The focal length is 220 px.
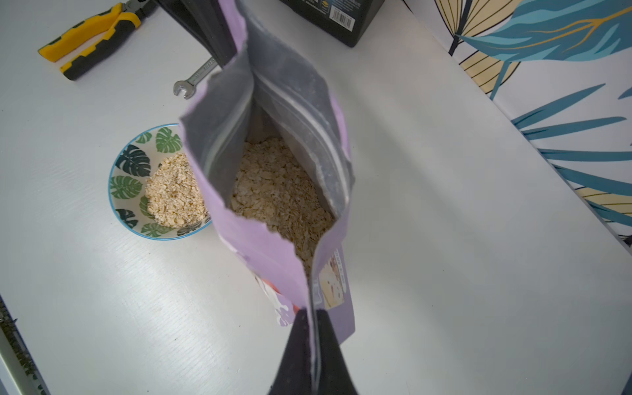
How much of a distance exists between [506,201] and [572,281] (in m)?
0.145

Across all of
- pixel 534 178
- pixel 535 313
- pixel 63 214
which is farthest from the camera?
pixel 534 178

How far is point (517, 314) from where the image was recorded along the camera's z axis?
31.4 centimetres

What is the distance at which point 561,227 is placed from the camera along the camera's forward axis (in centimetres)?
36.0

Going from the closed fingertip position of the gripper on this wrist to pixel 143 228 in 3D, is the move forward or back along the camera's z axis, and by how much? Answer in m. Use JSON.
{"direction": "forward", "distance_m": 0.131}

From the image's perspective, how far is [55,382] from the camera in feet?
0.736

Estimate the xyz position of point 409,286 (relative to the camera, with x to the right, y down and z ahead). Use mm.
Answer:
(134, 118, 301)

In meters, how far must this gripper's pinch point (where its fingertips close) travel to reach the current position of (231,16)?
0.125

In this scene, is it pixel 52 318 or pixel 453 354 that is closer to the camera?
pixel 52 318

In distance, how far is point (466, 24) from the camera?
0.392 metres

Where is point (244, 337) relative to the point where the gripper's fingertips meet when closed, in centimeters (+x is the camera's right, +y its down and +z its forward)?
(-7.8, 10.5, 16.3)

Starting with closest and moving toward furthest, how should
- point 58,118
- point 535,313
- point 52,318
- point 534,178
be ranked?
point 52,318 → point 58,118 → point 535,313 → point 534,178

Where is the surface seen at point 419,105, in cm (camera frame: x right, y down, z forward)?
(18.4, -14.1, 37.7)

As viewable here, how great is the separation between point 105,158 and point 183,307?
0.203 meters

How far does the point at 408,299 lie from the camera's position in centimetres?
29.7

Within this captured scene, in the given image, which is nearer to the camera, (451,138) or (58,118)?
(58,118)

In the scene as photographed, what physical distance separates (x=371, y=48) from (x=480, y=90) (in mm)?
213

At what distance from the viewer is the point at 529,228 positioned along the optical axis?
13.81 inches

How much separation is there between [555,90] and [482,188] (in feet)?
0.611

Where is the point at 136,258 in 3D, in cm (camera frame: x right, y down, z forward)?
(-20.6, 7.1, 26.1)

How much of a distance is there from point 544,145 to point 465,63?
0.201 m

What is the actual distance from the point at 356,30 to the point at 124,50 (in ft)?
1.137

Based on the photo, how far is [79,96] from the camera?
296mm

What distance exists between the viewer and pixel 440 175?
1.150ft

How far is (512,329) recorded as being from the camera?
30.8 centimetres

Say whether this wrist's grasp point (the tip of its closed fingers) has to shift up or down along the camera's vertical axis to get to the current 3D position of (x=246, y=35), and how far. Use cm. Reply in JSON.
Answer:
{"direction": "up", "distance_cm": 11.2}

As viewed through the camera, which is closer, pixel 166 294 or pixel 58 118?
pixel 166 294
